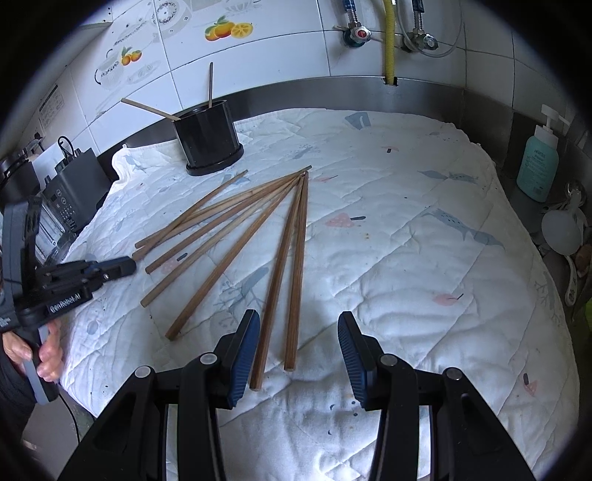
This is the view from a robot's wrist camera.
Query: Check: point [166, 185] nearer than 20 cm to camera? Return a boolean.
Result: False
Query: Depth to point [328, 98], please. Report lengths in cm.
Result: 36.2 cm.
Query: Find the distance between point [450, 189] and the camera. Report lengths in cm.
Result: 21.9 cm.
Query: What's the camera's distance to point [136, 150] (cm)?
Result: 41.4 cm.
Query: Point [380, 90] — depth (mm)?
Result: 337 mm.
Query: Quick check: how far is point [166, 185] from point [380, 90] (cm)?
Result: 44.9 cm.
